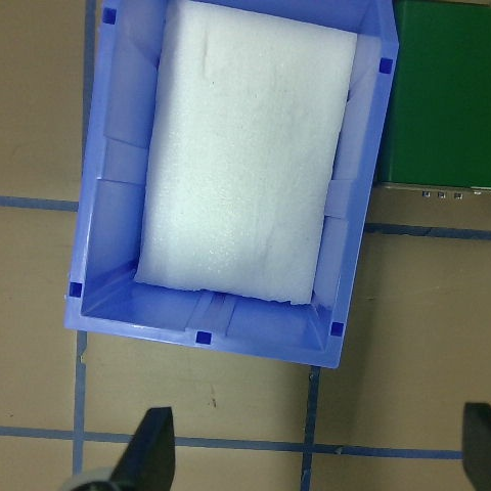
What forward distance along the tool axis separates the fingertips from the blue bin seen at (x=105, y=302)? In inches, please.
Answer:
It's 8.4 inches.
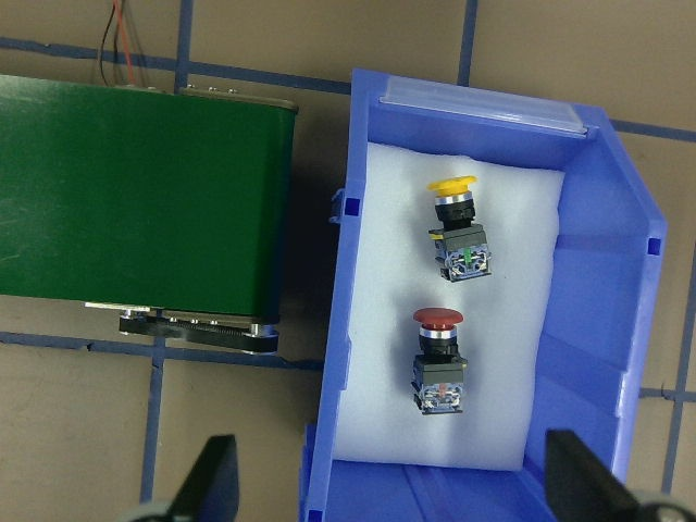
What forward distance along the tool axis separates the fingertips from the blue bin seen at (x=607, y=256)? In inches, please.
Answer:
It's 8.0 inches.
